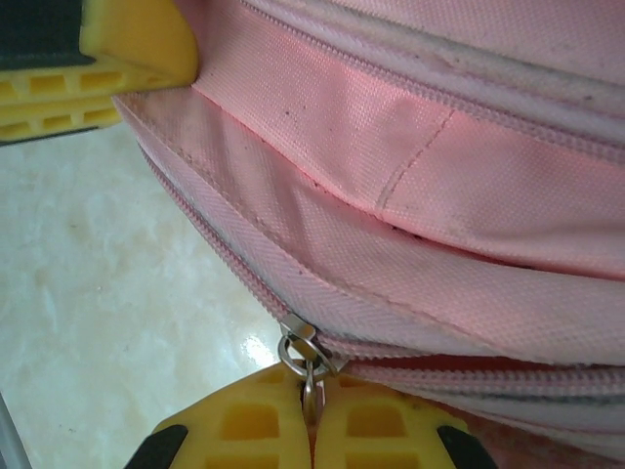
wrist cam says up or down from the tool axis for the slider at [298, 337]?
up

